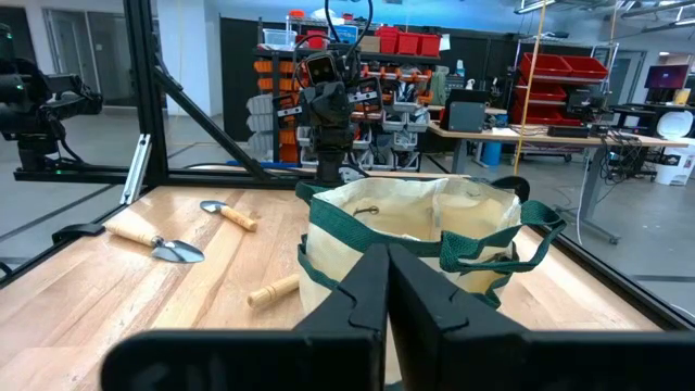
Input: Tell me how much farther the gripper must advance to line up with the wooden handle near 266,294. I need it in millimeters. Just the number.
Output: 219
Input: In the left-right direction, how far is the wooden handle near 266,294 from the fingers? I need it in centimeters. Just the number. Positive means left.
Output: 9.9
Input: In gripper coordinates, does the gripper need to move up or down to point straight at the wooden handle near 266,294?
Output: down
